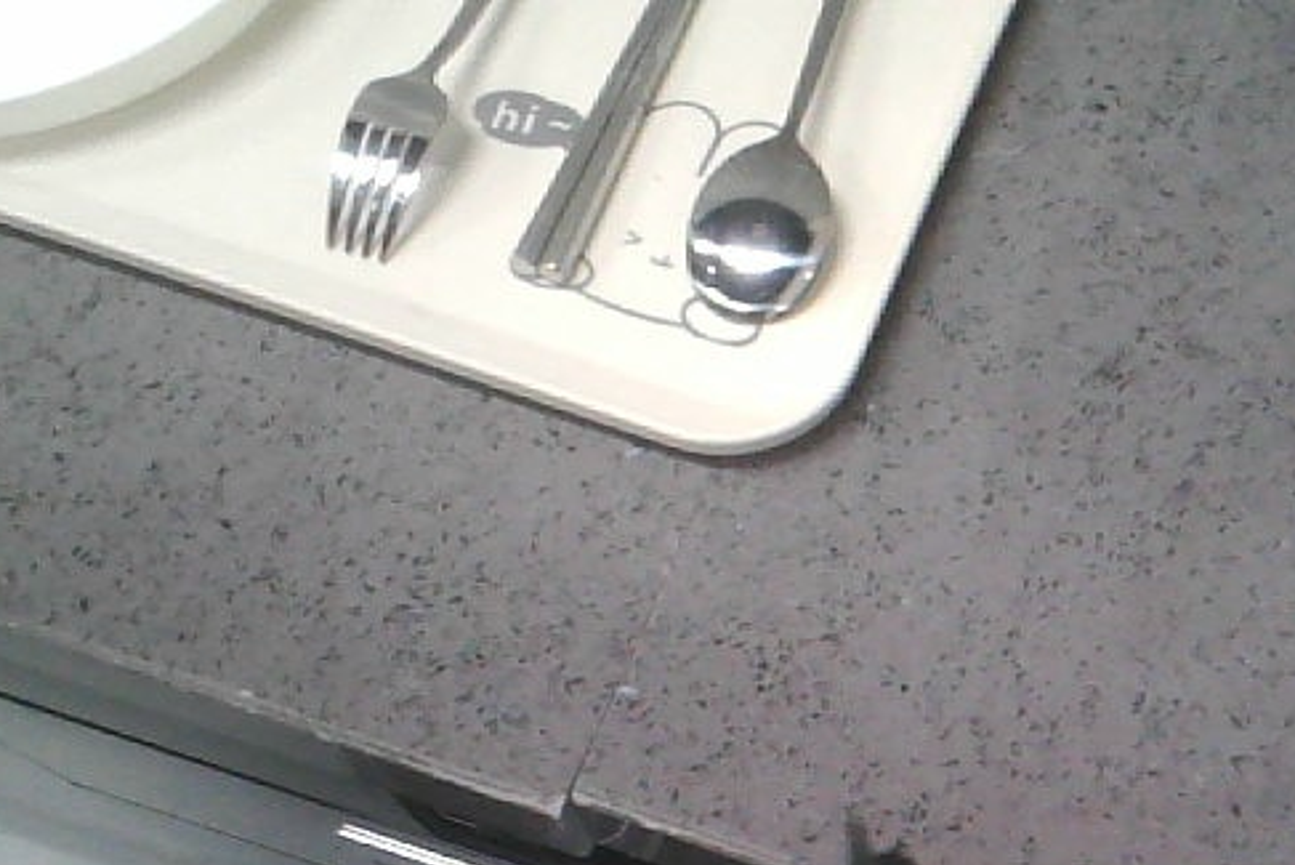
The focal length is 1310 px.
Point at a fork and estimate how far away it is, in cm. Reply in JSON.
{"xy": [397, 113], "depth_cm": 34.5}
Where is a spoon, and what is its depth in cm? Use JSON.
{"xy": [764, 227], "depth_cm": 33.2}
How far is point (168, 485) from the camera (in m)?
0.312
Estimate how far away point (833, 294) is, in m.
0.335
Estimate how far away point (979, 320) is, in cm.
33.4
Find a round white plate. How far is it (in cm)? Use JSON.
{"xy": [67, 59], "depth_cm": 36.1}
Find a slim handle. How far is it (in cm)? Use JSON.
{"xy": [445, 46], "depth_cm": 36.1}
